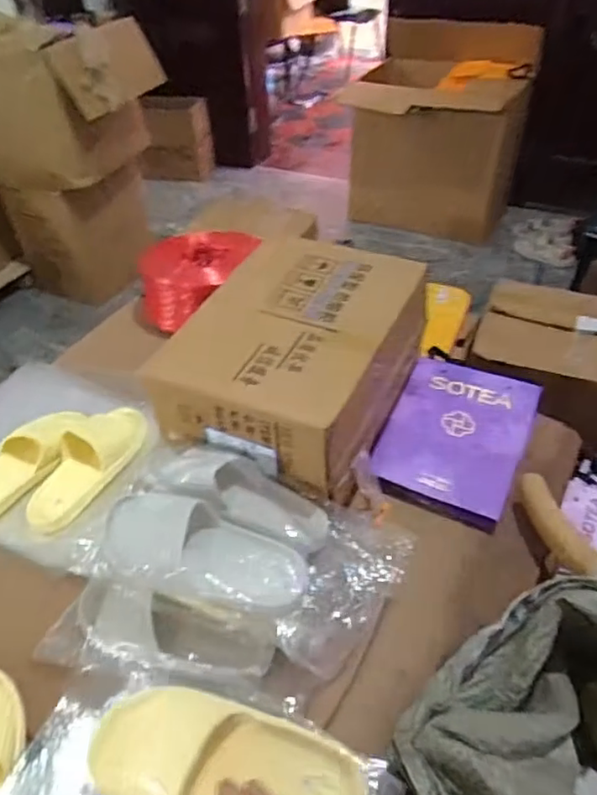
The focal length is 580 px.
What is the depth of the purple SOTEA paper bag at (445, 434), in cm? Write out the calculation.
Edge pixels: (482, 369), (430, 511)
True span across the line of sight: about 25.0 cm
Span in the image = sqrt((482 - 430)^2 + (511 - 369)^2) = 151 px
Depth = focal length * true span / span in the image = 580 * 25.0 / 151 = 96.0 cm
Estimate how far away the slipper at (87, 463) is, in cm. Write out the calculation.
Edge pixels: (137, 409), (27, 523)
True span across the line of sight: about 25.4 cm
Span in the image = sqrt((137 - 27)^2 + (523 - 409)^2) = 158 px
Depth = focal length * true span / span in the image = 580 * 25.4 / 158 = 93.2 cm
